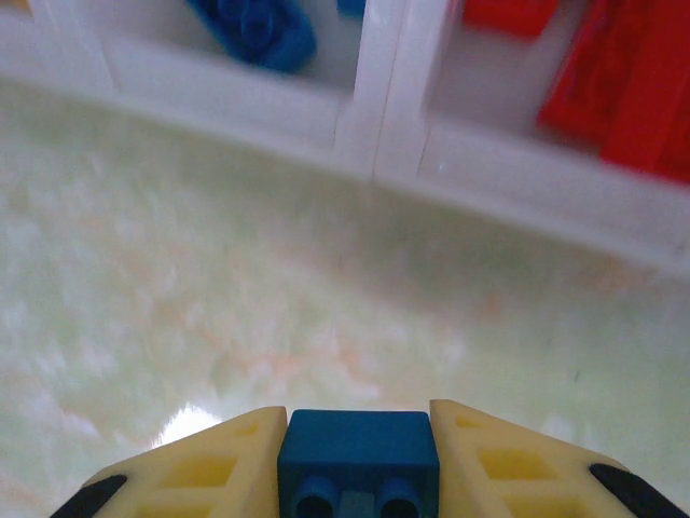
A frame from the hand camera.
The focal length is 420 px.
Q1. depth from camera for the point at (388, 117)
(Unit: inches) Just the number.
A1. 5.2

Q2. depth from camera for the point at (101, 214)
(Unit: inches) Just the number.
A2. 7.8

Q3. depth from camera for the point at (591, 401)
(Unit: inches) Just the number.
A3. 6.6

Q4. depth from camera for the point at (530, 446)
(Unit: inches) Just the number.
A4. 2.7

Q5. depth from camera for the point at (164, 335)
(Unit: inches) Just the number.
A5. 7.5

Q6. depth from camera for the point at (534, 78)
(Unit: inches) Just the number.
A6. 6.8

